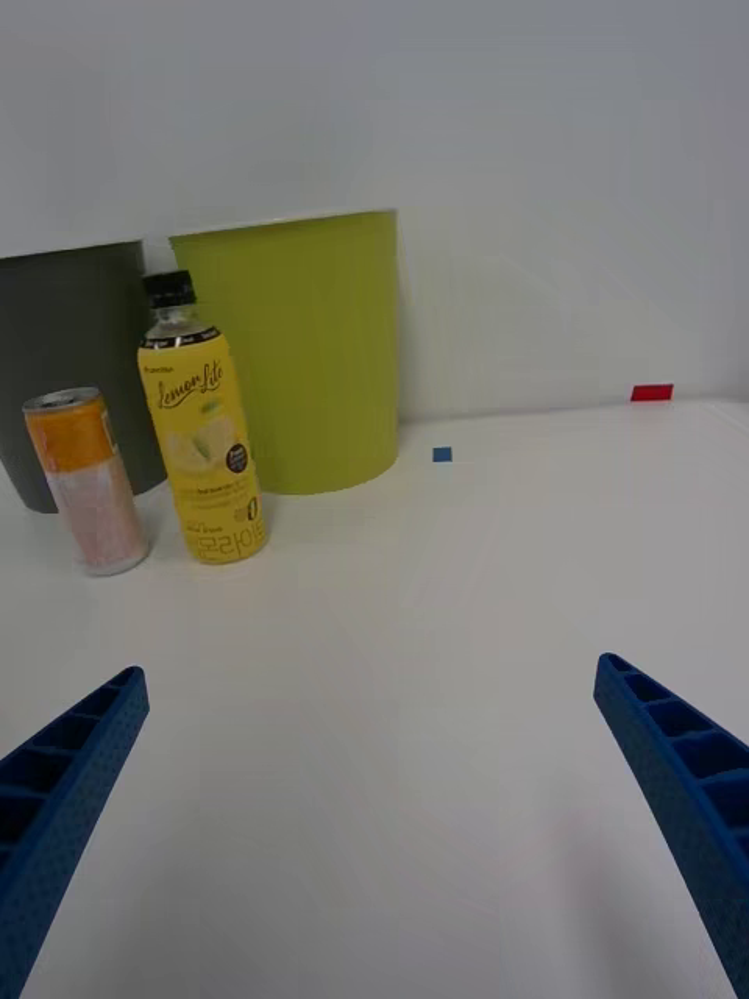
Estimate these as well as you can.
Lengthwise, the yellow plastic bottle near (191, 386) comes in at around 20.2 cm.
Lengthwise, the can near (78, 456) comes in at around 13.9 cm.
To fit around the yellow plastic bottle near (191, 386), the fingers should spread 6.0 cm.
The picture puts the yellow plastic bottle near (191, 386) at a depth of 40.2 cm.
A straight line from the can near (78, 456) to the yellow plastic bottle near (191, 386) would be 9.6 cm long.
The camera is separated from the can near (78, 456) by 42.0 cm.
